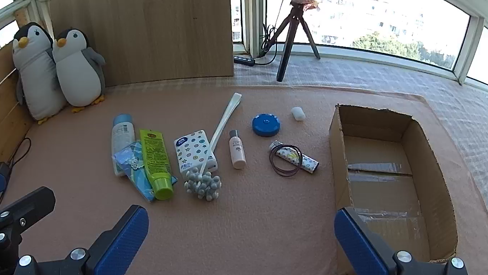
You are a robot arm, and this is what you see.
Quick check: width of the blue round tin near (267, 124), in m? 0.050 m
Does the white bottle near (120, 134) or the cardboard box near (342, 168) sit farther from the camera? the white bottle
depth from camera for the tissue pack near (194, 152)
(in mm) 325 mm
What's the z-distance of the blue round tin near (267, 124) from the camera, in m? 0.387 m
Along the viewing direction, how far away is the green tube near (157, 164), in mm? 327 mm
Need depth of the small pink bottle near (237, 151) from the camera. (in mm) 341 mm
